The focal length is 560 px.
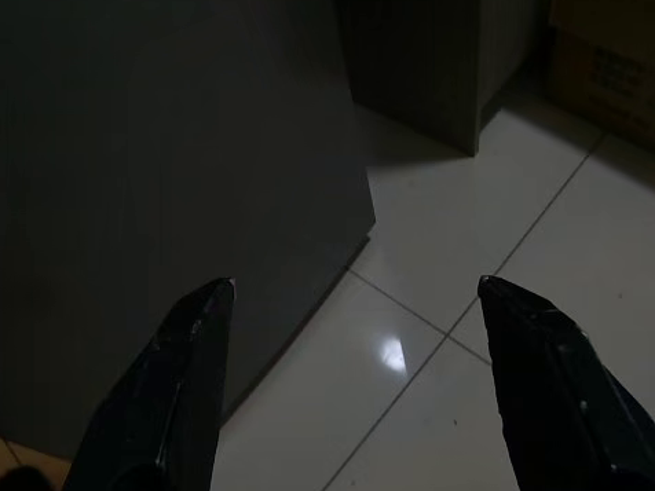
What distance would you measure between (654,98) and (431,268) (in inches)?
16.45

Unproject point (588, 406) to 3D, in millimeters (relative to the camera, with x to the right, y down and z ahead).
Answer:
(34, 21, 72)

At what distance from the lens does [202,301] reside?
9.9cm

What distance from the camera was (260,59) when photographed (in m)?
0.49

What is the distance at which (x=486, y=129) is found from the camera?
1.02m

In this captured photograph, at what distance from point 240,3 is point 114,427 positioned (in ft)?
1.42

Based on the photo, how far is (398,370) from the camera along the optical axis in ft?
2.70

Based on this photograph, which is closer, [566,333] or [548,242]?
[566,333]

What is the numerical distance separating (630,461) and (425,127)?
0.99 metres

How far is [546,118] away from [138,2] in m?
0.82

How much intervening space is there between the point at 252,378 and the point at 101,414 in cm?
76.6

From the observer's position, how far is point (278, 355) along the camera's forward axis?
87.6 centimetres

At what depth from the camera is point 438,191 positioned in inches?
38.05

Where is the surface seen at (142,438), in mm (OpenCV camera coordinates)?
(-23, 24, 69)

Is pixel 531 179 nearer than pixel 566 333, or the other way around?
pixel 566 333

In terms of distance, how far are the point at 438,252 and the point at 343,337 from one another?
0.21 metres

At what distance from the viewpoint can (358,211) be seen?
828mm

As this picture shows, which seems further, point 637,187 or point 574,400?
point 637,187

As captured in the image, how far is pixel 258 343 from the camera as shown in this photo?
0.78 m

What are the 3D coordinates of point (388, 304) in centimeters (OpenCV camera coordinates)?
(9.6, 9.2, 88.0)

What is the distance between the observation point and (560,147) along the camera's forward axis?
966mm
